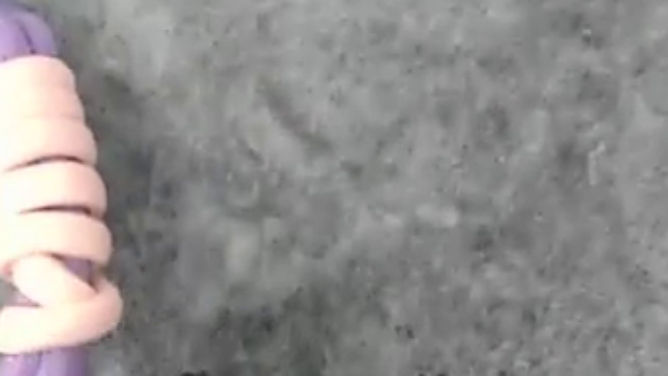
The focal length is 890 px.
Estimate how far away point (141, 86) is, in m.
0.140
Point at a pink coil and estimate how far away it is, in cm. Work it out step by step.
Pixel: (48, 210)
Edge pixels: (21, 58), (61, 344)
Size in the image = √((61 − 21)² + (344 − 58)²) = 289 px
Real size ≈ 4.0 cm
Depth = focal length × real size ÷ size in the image = 890 × 4.0 ÷ 289 = 12.3 cm
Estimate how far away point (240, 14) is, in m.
0.142
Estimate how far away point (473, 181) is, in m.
0.141
